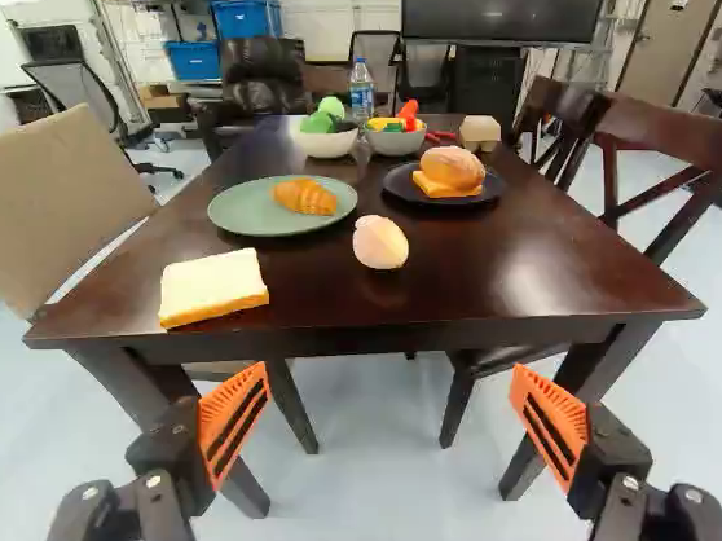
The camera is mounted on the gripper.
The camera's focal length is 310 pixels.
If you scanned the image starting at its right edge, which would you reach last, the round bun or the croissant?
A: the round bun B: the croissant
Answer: B
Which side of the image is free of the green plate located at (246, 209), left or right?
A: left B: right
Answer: B
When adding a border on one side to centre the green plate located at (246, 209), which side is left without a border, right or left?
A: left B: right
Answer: B
